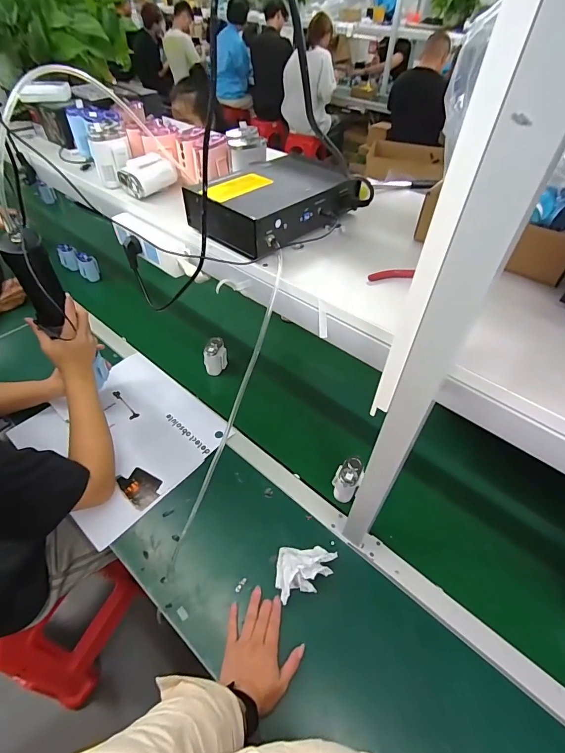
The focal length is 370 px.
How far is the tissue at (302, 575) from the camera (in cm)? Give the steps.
Edge pixels: (275, 573), (332, 573)
Real size ≈ 9.8 cm
Size in the image = 332 - 275 = 57 px
Distance = focal length * real size / size in the image = 370 * 9.8 / 57 = 63.6 cm
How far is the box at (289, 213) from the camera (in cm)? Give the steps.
Edge pixels: (197, 231), (362, 178)
Real size ≈ 26.8 cm
Size in the image = sqrt((362 - 197)^2 + (231 - 178)^2) = 173 px
Distance = focal length * real size / size in the image = 370 * 26.8 / 173 = 57.3 cm
